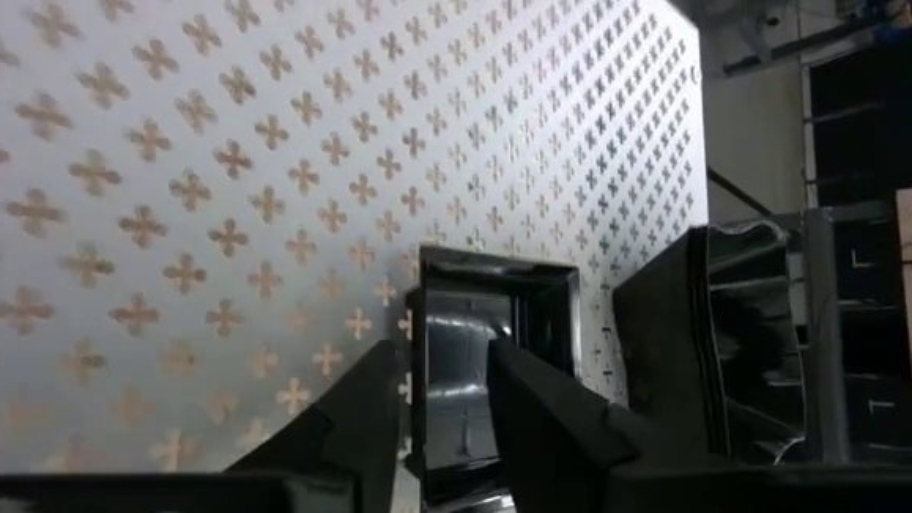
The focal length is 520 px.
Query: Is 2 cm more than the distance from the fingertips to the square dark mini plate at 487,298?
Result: Nope.
